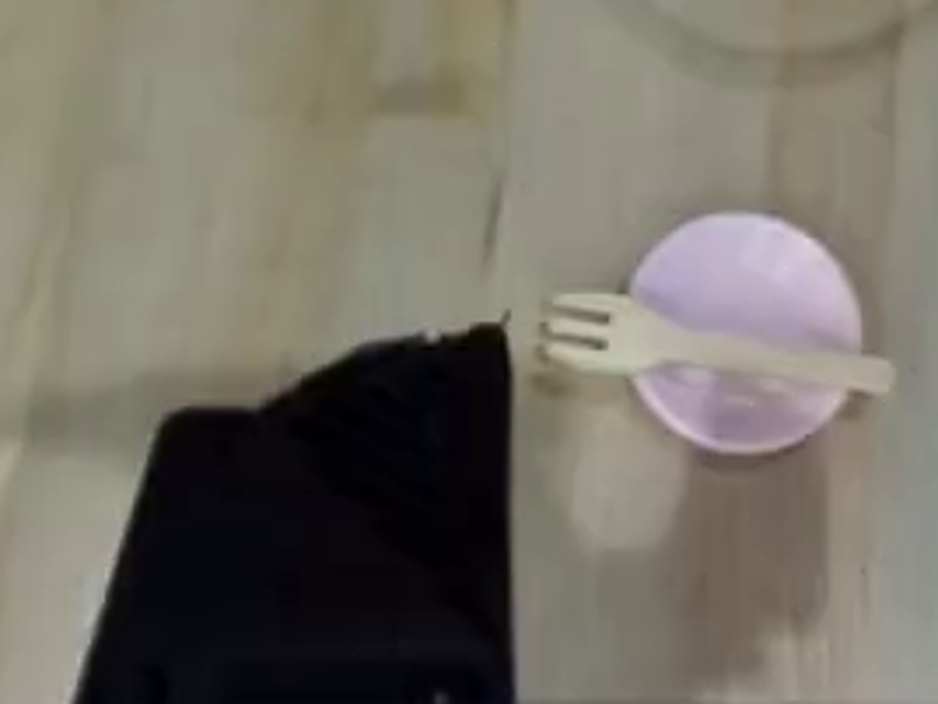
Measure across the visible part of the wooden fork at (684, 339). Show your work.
True size ≈ 10.7 cm
Edge pixels: (543, 329), (871, 354)
Size in pixels = √((871 - 543)² + (354 - 329)²) = 329 px
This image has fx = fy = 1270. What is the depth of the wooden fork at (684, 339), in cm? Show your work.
Distance from the camera = focal length × true size / size in pixels = 1270 × 10.7 / 329 = 41.3 cm
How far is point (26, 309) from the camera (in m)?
0.409
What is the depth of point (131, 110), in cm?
42.6
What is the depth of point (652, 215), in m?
0.433
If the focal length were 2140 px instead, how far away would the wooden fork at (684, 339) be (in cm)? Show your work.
Distance from the camera = focal length × true size / size in pixels = 2140 × 10.7 / 329 = 69.6 cm
